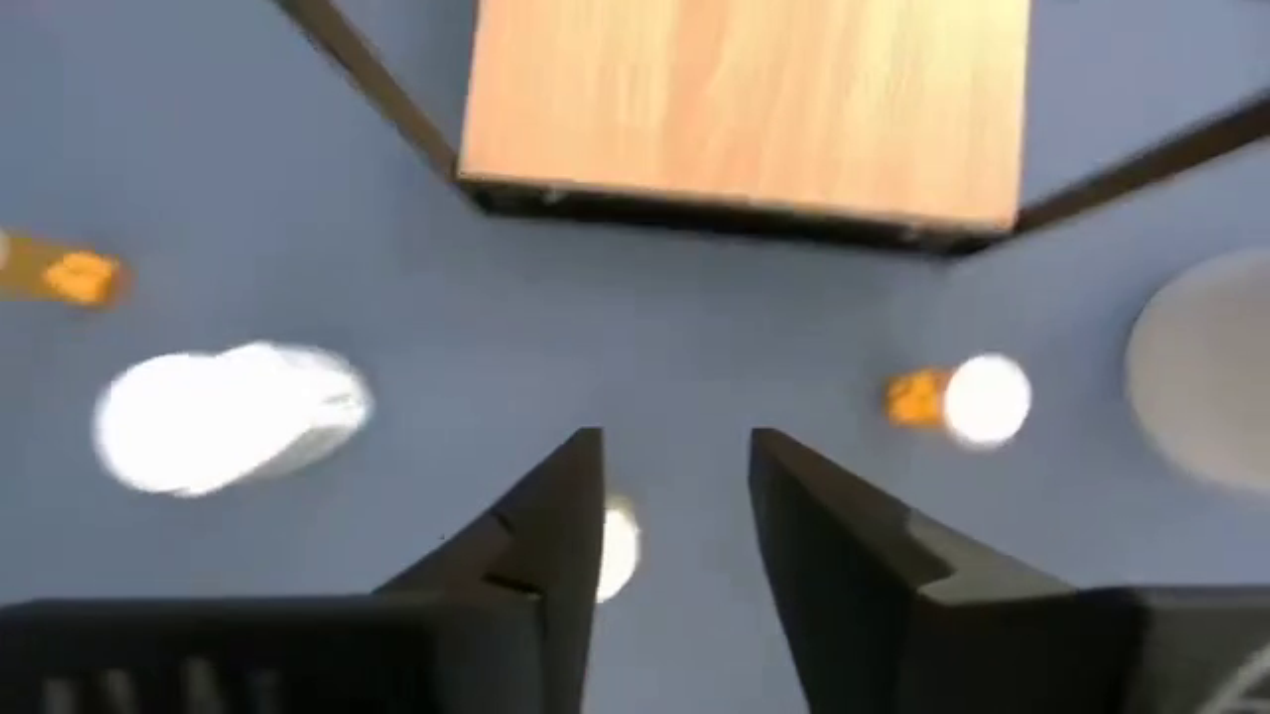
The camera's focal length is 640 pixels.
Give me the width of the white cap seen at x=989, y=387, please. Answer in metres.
0.029 m
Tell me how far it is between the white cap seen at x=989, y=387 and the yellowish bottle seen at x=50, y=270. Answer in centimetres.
34.2 cm
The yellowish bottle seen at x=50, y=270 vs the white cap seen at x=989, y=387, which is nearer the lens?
the white cap
